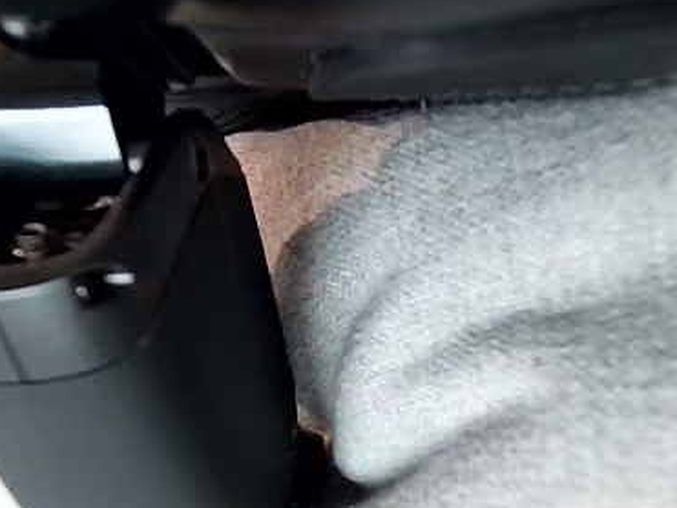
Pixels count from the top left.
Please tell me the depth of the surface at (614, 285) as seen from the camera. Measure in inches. 2.6 inches
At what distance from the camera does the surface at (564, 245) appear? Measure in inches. 2.7 inches
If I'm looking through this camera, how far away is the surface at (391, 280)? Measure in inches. 2.9 inches
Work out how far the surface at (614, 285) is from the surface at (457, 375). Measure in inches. 0.9 inches
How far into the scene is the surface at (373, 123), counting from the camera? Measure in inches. 3.0 inches
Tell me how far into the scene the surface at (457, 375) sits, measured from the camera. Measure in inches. 2.7 inches
